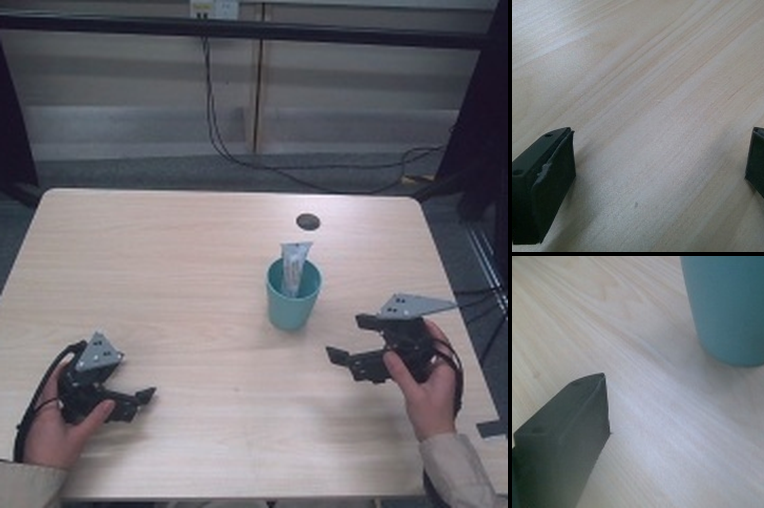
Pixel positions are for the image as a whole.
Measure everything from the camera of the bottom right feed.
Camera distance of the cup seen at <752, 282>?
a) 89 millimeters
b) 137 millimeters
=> b
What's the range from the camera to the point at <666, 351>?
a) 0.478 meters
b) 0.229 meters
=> b
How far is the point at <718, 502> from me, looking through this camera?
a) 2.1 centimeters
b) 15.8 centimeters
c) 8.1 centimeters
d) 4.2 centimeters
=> b
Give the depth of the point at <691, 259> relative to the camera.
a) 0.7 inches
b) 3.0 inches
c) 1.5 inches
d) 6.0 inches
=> d
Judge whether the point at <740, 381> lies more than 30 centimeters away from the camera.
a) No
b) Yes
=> a
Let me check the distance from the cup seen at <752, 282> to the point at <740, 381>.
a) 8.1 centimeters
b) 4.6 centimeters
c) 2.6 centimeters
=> a
